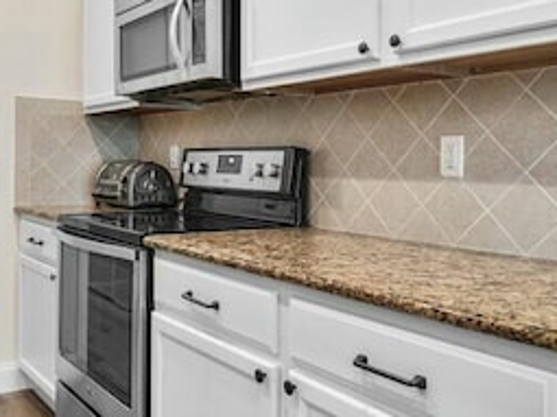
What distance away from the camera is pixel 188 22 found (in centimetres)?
226

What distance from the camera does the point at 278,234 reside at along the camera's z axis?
216cm

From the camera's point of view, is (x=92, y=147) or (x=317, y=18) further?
(x=92, y=147)

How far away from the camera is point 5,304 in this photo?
323 centimetres

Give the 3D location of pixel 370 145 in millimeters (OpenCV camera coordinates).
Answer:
(273, -199, 2157)

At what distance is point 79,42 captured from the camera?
10.9ft

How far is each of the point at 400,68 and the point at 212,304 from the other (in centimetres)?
74

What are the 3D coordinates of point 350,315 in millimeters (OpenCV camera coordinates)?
(131, 195, 1389)

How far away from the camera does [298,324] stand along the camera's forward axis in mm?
1514

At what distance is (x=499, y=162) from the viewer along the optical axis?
1.79 metres

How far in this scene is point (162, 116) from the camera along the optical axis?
3.32 metres

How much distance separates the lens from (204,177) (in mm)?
2787

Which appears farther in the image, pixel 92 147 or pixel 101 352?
pixel 92 147

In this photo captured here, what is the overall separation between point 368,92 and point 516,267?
77cm

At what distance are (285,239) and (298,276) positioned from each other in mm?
583

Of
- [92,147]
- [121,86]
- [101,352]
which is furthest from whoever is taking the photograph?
[92,147]

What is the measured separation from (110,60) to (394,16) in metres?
1.73

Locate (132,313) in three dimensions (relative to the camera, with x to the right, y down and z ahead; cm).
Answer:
(-44, 30, 210)

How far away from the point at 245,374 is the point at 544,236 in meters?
0.76

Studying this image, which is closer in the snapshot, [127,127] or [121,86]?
[121,86]

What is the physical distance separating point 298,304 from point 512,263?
515mm

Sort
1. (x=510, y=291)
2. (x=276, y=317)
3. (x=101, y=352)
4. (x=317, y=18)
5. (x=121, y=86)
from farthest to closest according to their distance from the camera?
(x=121, y=86), (x=101, y=352), (x=317, y=18), (x=276, y=317), (x=510, y=291)

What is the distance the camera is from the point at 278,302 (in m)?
1.57
